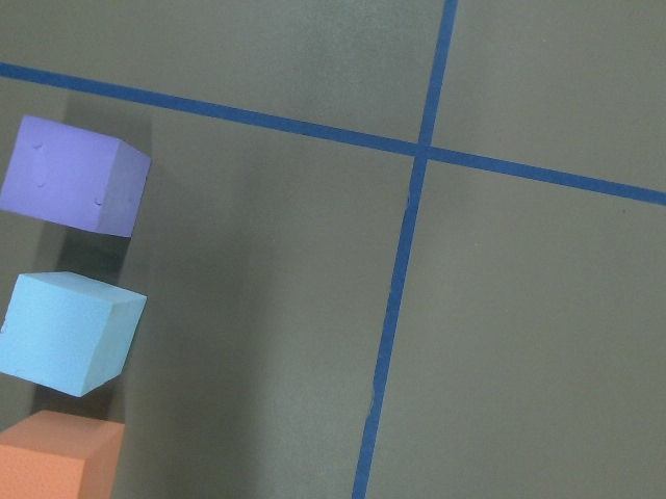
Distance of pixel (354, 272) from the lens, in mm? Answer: 363 mm
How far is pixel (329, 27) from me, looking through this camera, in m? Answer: 0.367 m
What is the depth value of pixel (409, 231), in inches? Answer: 14.4 in
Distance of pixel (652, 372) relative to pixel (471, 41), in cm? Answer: 29.4 cm
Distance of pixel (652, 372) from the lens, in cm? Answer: 37.2 cm
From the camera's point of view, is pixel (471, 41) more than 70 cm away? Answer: nope
